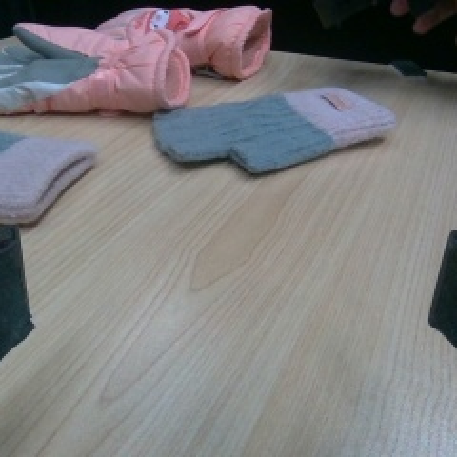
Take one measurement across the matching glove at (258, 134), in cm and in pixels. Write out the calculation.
Real span ≈ 15.9 cm
Edge pixels: (163, 150), (392, 114)
Span in the image = √((392 - 163)² + (150 - 114)²) = 232 px
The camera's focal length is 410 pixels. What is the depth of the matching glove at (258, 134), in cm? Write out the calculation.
Depth = focal length · real span / span in the image = 410 · 15.9 / 232 = 28.1 cm
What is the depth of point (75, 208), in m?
0.232
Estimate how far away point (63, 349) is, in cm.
15.6
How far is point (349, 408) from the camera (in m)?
0.135
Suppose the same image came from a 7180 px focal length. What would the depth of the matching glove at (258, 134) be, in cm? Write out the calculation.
Depth = focal length · real span / span in the image = 7180 · 15.9 / 232 = 492.1 cm
